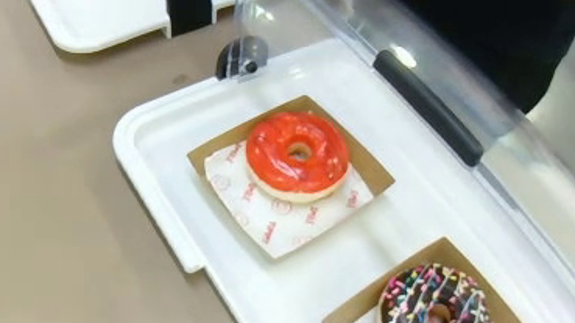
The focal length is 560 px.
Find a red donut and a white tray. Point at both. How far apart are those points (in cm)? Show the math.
Red donut: pixel (298, 152), depth ≈ 50.0 cm
White tray: pixel (281, 300), depth ≈ 45.8 cm
Difference across the image ≈ 12.9 cm
Depth difference = 50.0 − 45.8 = 4.2 cm
Straight-line distance = √(difference across the image² + depth difference²) = √(12.9² + 4.2²) = 13.6 cm
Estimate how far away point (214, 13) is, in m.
0.628
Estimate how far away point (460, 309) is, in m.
0.419
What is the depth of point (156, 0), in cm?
64.8
